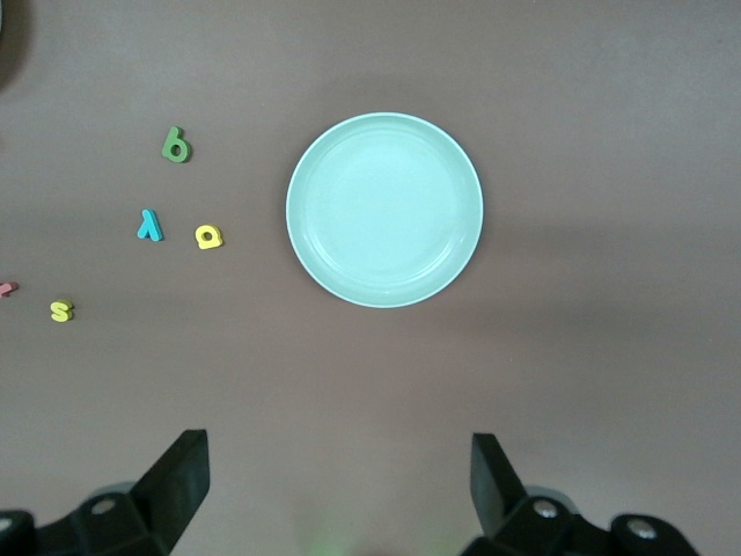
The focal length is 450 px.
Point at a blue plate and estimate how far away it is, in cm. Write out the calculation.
Position in the image: (384, 205)
Edges: (286, 210), (482, 210)
Size in the image = 482 - 286 = 196 px
Actual size ≈ 19.7 cm
Distance = focal length * actual size / size in the image = 450 * 19.7 / 196 = 45.2 cm
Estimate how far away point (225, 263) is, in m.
0.50
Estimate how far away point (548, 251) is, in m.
0.49
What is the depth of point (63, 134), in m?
0.46
